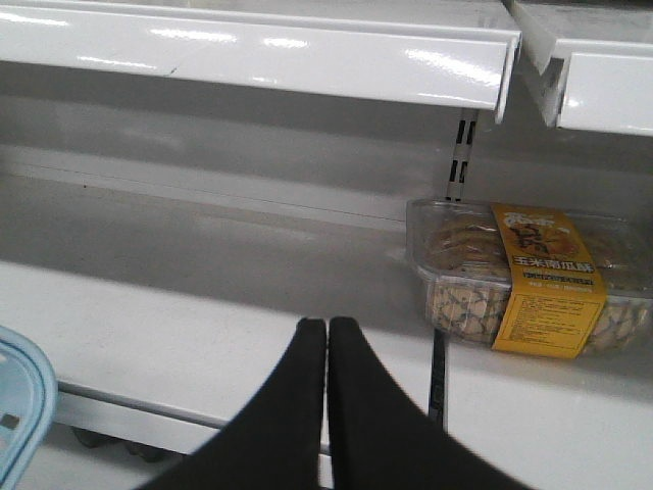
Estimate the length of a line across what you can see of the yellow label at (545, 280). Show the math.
Real size ≈ 7.5 cm
Opposite edges: (512, 281), (602, 280)
Size in pixels = √((602 − 512)² + (281 − 280)²) = 90 px
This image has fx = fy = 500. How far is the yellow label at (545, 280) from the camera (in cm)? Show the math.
Depth = focal length × real size ÷ size in pixels = 500 × 7.5 ÷ 90 = 41.7 cm
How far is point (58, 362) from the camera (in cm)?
44.0
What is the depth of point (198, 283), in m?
0.55
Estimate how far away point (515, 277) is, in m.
0.43
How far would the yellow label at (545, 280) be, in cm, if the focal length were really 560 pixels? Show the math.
Depth = focal length × real size ÷ size in pixels = 560 × 7.5 ÷ 90 = 46.7 cm
